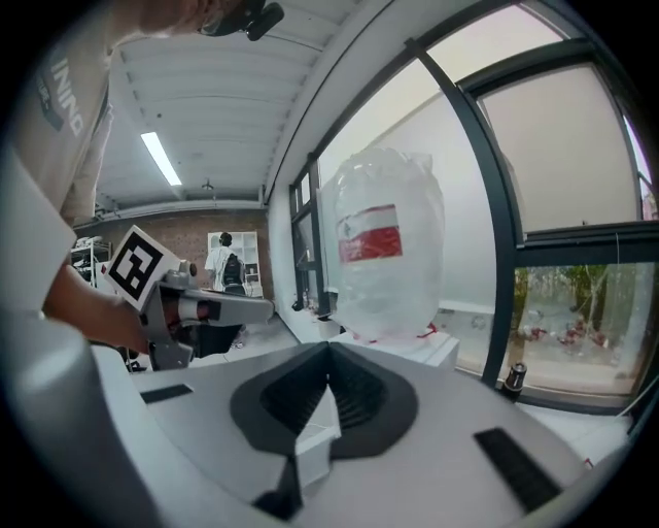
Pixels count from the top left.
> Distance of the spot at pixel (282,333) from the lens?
2.39m.
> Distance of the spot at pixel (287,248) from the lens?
2.65m.
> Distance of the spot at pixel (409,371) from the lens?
0.07m.
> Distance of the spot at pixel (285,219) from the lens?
2.64m.
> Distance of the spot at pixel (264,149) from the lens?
1.91m.
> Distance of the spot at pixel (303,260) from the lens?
2.48m.
